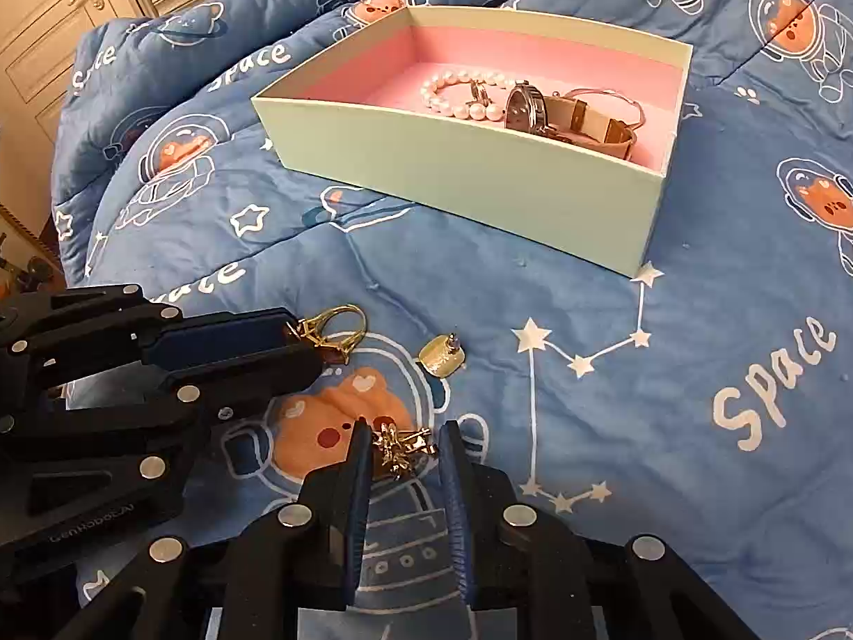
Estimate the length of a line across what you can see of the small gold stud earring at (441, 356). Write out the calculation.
Actual size ≈ 1.5 cm
Opposite edges: (424, 369), (460, 343)
Size in the image = √((460 - 424)² + (369 - 343)²) = 44 px
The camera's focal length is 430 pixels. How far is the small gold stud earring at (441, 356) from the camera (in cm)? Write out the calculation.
Depth = focal length · actual size / size in the image = 430 · 1.5 / 44 = 14.7 cm
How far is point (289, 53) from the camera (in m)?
0.28
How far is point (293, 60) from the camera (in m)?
0.28
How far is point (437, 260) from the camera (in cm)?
16.8
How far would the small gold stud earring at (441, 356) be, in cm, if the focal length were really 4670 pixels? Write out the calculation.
Depth = focal length · actual size / size in the image = 4670 · 1.5 / 44 = 159.2 cm
